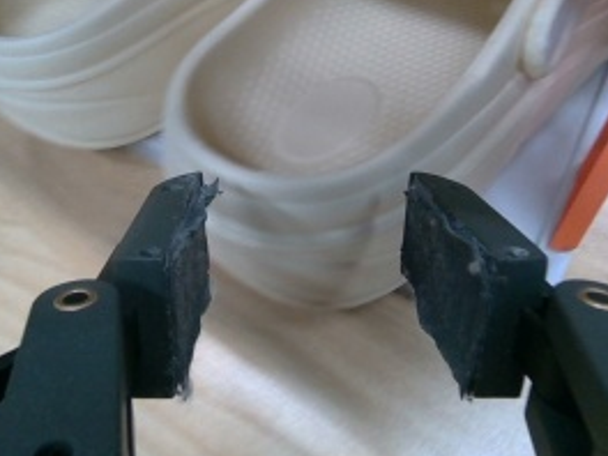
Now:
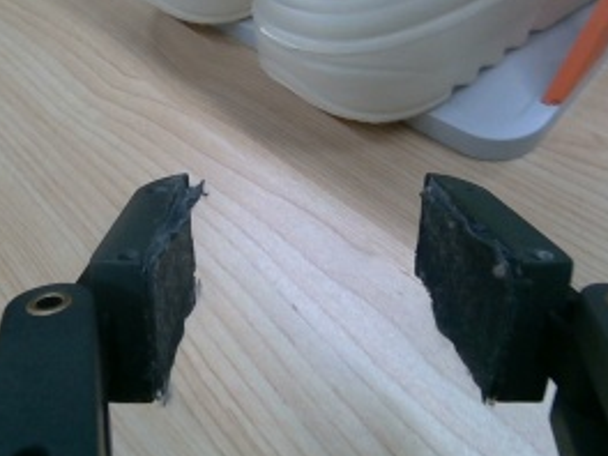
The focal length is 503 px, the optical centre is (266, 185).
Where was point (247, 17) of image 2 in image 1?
[155, 134]
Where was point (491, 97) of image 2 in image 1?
hidden
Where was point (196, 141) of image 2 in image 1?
hidden
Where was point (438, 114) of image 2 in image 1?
hidden
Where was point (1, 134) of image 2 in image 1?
out of view
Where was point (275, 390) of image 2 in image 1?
out of view
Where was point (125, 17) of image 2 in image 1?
out of view
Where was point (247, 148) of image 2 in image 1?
hidden
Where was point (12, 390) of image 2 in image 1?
on the gripper
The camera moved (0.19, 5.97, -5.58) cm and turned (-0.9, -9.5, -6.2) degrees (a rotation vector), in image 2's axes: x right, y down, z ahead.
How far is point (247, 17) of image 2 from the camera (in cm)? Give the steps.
Match in image 1: (155, 134)
Lens distortion: small
Without the rotation = (155, 134) rotated by (0.9, 9.5, 6.2) degrees = (246, 120)
Shift in y = 120 - 17 = 103 px
Pixels from centre = 120 - 185 = -65 px
Depth = (focal length * move down - pixels from centre * move ahead) / shift = (503 * 5.97 - (-65) * (-5.58)) / 103 = (3002.91 - 362.7) / 103 = 2640.21 / 103 = 25.6 cm
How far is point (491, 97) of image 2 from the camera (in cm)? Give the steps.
Match in image 1: hidden, so can't triangulate
Depth ≈ 20.0 cm
